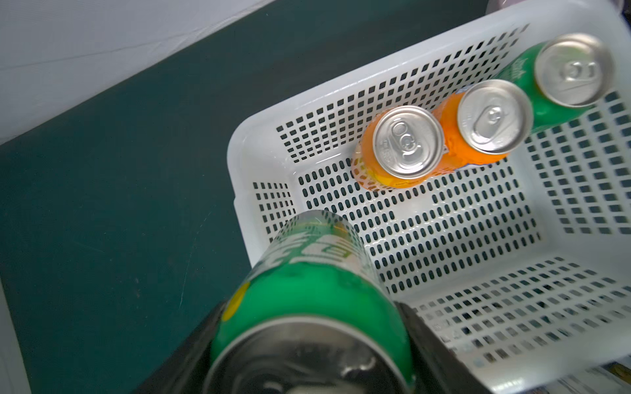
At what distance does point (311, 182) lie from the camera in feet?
0.950

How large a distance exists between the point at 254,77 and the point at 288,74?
49mm

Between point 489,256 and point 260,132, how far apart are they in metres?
0.294

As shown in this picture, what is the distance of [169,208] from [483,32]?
0.391 metres

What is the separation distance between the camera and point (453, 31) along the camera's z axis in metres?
0.183

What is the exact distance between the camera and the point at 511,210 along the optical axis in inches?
10.43

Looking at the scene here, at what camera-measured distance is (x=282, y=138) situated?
0.227 m

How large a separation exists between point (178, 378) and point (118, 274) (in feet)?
1.145

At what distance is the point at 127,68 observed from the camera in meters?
0.314

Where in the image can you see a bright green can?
[314, 299]

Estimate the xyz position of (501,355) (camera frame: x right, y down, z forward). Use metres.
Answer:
(0.158, 0.128, 0.184)

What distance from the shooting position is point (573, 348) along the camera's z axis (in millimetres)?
165

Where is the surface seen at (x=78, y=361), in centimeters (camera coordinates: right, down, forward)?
(-32.6, 22.3, 30.7)

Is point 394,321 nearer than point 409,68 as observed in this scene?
Yes

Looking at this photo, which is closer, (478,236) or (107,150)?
(478,236)

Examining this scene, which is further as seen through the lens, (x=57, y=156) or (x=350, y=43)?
(x=57, y=156)

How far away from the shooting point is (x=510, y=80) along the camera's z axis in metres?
0.177

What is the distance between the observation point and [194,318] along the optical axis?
11.68 inches
